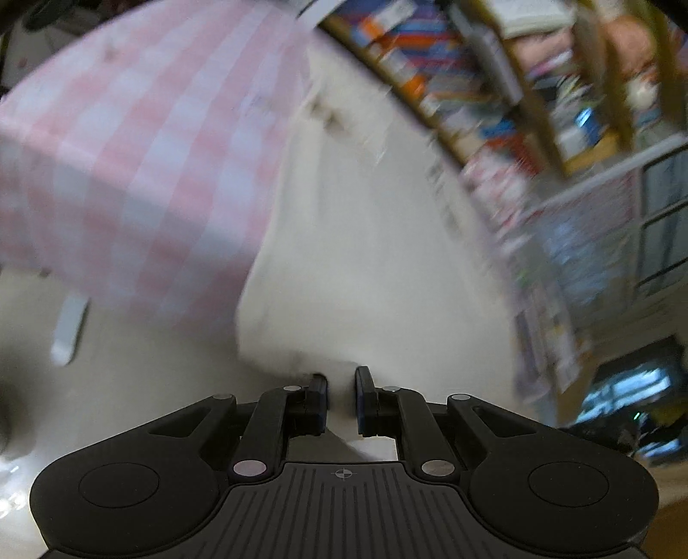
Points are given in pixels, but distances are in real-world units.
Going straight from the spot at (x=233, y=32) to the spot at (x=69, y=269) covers 31.2 centimetres.
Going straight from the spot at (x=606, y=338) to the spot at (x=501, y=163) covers 295.7 centimetres.
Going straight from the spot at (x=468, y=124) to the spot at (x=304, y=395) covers 89.4 centimetres.
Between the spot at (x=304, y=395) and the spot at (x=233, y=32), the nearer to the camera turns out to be the spot at (x=304, y=395).
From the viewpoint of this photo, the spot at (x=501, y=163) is 80.1 centimetres away.
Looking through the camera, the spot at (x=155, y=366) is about 43.2 centimetres away.
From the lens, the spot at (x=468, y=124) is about 74.8 centimetres away.
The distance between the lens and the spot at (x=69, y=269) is 16.0 centimetres.
